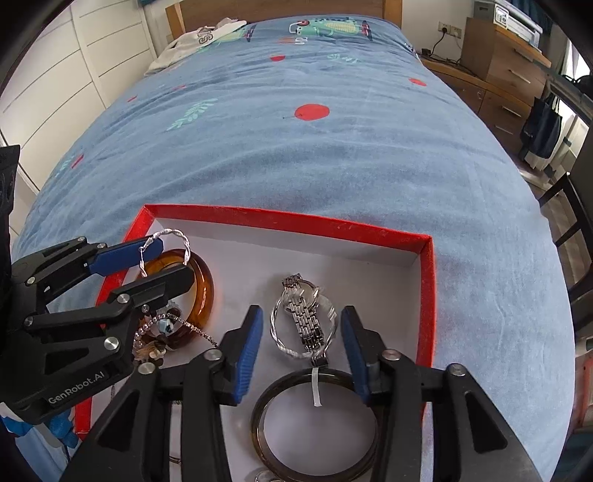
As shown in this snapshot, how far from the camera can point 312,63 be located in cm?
38.8

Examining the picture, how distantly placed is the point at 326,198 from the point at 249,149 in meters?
0.10

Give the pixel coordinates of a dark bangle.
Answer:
[315,426]

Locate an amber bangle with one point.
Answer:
(202,293)

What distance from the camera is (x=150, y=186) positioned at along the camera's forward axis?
0.662 ft

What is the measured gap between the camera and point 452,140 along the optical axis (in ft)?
0.68

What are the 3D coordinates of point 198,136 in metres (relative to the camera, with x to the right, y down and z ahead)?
(-0.131, -0.148, 0.243)

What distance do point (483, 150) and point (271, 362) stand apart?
1.093 ft

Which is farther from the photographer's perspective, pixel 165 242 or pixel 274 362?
pixel 165 242

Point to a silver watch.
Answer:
(302,315)

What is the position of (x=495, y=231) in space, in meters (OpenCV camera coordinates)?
(0.164, -0.018, 0.141)

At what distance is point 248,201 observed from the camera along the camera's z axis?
17.5cm

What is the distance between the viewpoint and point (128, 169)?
0.754ft

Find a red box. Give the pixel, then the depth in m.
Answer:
(426, 297), 0.100 m

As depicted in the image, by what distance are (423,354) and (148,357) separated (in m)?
0.16

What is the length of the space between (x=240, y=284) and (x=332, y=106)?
250 millimetres

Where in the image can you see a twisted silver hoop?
(174, 237)

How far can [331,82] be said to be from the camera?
31.0 cm

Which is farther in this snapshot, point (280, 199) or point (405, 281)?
point (280, 199)

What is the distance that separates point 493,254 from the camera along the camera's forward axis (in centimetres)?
13.1

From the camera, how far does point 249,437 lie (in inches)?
3.84

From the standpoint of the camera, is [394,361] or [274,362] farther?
[274,362]
